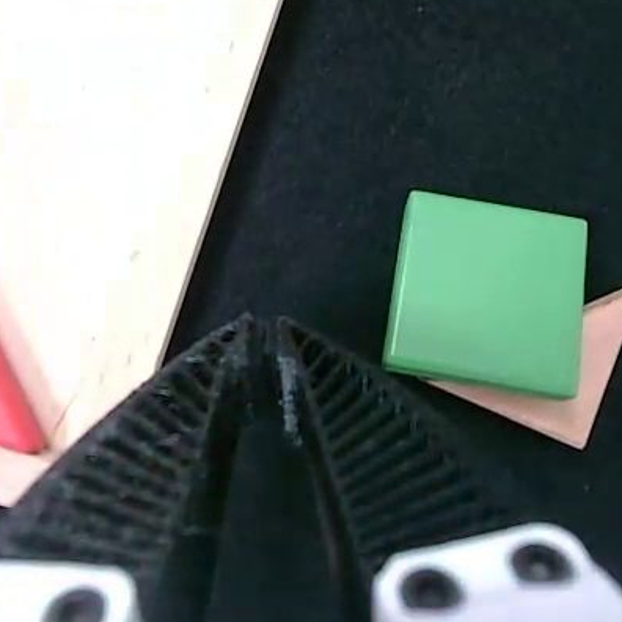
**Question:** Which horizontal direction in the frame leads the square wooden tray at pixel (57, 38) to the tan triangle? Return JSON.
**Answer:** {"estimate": "right"}

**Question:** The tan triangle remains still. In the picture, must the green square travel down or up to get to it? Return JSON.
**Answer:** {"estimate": "down"}

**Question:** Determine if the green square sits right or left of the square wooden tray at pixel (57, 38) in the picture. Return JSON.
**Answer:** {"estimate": "right"}

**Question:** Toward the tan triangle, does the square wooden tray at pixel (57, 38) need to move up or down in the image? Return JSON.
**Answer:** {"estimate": "down"}

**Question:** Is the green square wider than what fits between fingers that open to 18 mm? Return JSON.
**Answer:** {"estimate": true}

